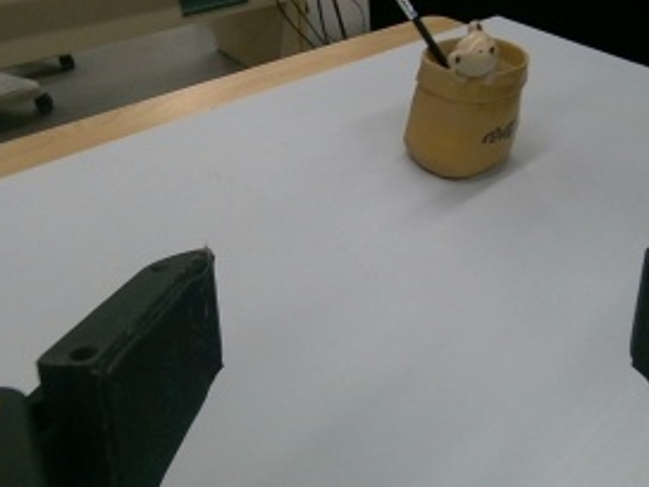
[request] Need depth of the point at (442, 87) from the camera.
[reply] about 33.4 cm
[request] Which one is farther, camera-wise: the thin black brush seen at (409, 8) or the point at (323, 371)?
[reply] the thin black brush seen at (409, 8)
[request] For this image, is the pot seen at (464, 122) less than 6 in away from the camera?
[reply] no
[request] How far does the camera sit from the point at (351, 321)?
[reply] about 27.6 cm
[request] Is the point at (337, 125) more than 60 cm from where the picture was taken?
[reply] no
